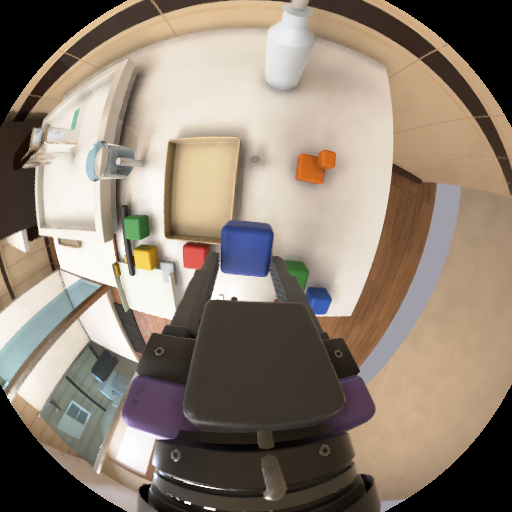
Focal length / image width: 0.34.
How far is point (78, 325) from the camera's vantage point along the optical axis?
1.680 metres

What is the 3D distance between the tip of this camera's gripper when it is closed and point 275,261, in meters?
0.031

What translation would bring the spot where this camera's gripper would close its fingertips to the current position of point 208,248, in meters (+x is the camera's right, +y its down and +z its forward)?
(-0.083, -0.020, 0.162)

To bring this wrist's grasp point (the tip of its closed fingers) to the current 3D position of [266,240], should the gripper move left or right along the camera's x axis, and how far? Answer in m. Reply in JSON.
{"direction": "right", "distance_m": 0.020}

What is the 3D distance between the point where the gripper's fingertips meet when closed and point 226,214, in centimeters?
18.3

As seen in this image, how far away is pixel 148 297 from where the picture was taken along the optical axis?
393mm

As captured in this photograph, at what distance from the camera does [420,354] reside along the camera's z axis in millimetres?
1366

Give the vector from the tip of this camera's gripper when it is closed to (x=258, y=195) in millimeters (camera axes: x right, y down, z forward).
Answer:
(15, -120, 144)

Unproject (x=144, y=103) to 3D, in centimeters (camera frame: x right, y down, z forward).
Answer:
(-25.6, -35.0, 22.4)

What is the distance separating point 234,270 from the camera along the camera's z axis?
0.550ft

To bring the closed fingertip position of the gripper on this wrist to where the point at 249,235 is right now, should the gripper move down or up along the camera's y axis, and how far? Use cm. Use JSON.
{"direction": "up", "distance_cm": 2.4}

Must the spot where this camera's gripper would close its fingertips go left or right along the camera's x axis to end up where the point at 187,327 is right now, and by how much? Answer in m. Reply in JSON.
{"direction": "left", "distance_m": 0.022}

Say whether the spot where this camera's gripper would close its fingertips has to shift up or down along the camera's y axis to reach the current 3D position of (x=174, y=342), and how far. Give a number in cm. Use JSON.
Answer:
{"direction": "down", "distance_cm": 2.6}

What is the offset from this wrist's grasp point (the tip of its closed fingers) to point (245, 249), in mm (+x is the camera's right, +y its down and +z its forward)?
(1, -12, -9)

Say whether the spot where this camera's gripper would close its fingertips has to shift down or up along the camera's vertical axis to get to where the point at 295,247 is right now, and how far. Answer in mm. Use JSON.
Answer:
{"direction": "up", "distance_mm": 23}

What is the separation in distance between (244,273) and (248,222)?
53 millimetres

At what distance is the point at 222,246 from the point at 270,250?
0.148ft

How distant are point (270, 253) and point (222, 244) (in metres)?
0.046

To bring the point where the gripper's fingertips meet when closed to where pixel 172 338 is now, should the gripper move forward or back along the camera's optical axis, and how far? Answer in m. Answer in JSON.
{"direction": "back", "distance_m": 0.113}

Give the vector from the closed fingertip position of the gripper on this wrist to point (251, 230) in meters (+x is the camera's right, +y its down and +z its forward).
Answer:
(0.007, -0.029, -0.014)
